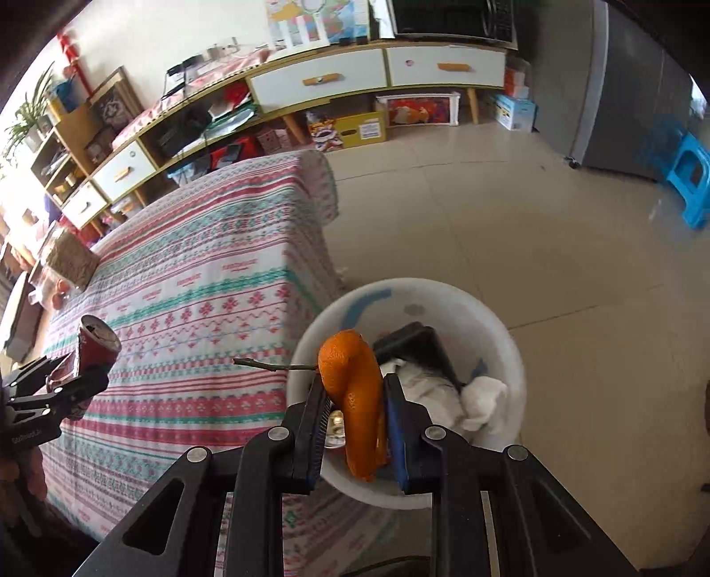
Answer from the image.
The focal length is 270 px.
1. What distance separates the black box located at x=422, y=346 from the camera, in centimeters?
approximately 20.5 centimetres
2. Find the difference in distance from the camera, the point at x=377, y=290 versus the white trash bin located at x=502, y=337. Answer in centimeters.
approximately 3.6 centimetres
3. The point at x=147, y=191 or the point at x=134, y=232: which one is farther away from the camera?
the point at x=147, y=191
